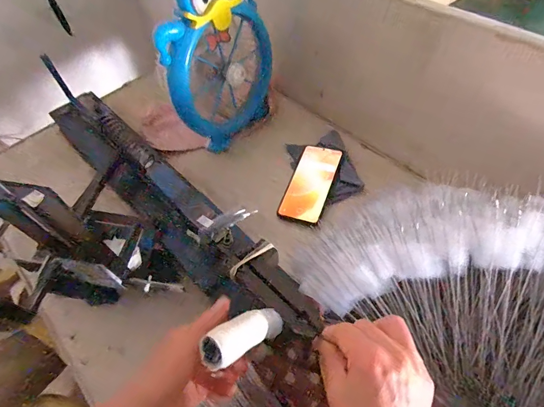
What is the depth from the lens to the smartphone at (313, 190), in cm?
60.3
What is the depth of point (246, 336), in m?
0.256
